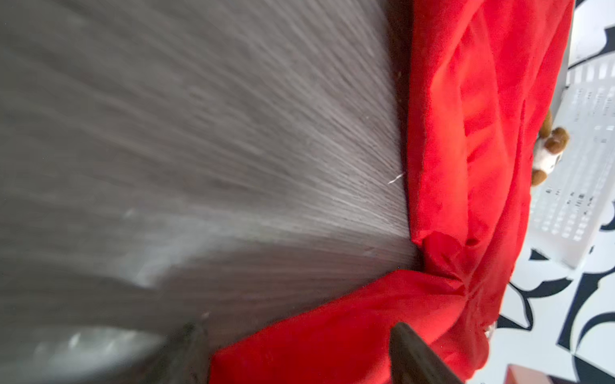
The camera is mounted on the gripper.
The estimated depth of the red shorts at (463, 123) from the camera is 144 mm.
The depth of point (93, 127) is 58 mm.
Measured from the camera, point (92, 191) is 62 mm away.
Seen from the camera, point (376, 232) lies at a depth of 168 mm.
